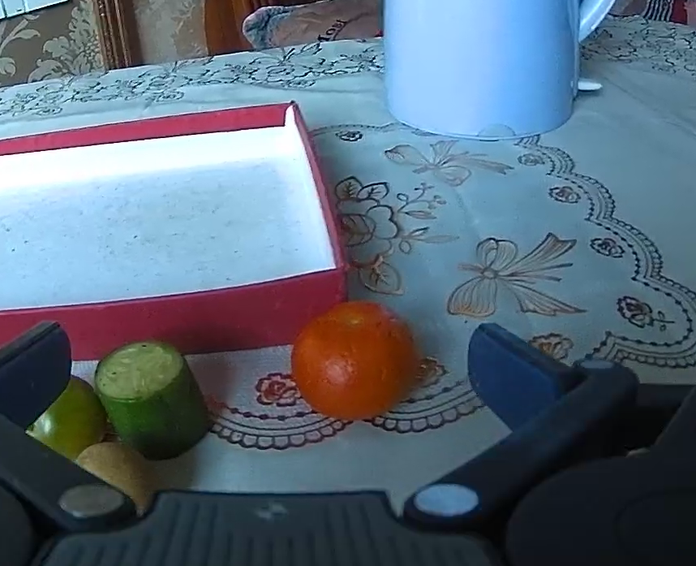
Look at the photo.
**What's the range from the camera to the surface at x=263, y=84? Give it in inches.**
20.8 in

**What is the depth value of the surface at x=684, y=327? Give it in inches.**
9.2 in

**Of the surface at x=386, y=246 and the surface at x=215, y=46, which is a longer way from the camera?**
the surface at x=215, y=46

